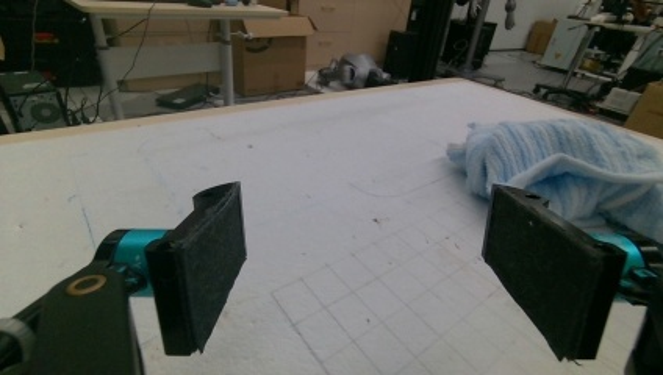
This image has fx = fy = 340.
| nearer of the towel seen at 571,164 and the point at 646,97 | The towel seen at 571,164 |
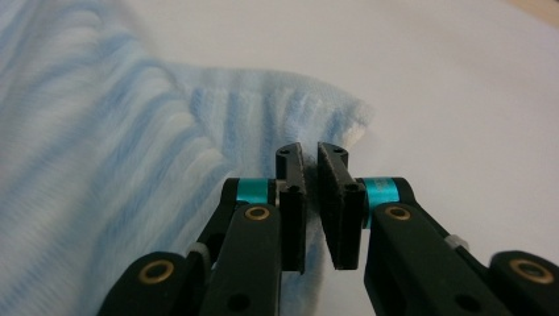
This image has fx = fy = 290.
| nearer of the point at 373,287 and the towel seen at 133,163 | The point at 373,287 |
